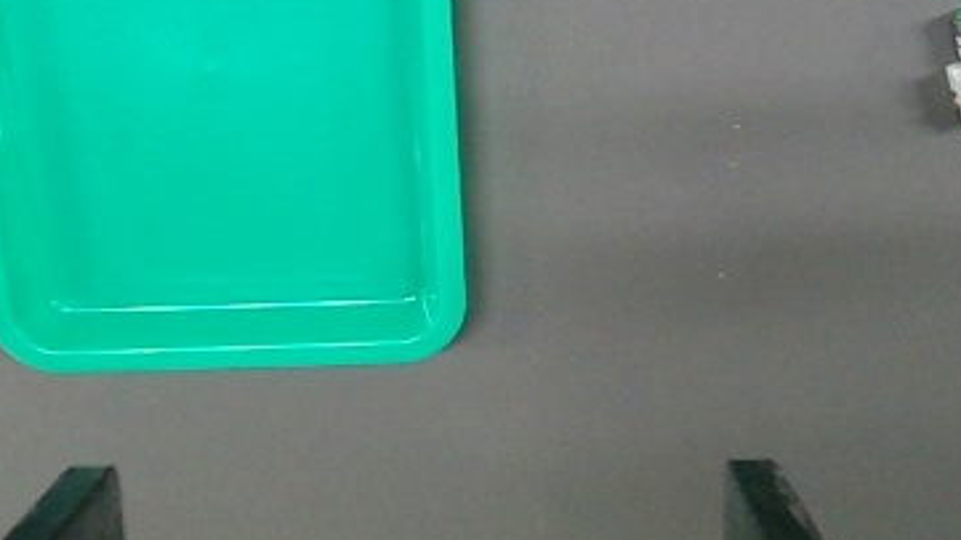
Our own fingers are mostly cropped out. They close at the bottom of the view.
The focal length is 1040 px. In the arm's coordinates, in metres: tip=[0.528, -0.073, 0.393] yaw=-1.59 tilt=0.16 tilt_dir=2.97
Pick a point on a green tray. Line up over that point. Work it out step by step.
Green tray: pixel (177, 41)
Where the gripper would land: (489, 79)
Offset right in the picture: about -0.166 m
Offset up in the picture: about 0.025 m
Picture right, in the arm's axes = (cos(yaw), sin(yaw)) = (cos(-1.59), sin(-1.59)) = (-0.019, -1.000)
Picture up, in the arm's axes = (-sin(yaw), cos(yaw)) = (1.000, -0.019)
Move = offset right * picture right + offset up * picture up = -0.166 * (-0.019, -1.000) + 0.025 * (1.000, -0.019) = (0.028, 0.166) m
Target = tip + move = (0.528, -0.073) + (0.028, 0.166) = (0.556, 0.093) m
Distance to move = sqrt(0.028^2 + 0.166^2) = 0.168 m
Lined up before moving (within 0.02 m)? 0.168 >= 0.02, so no
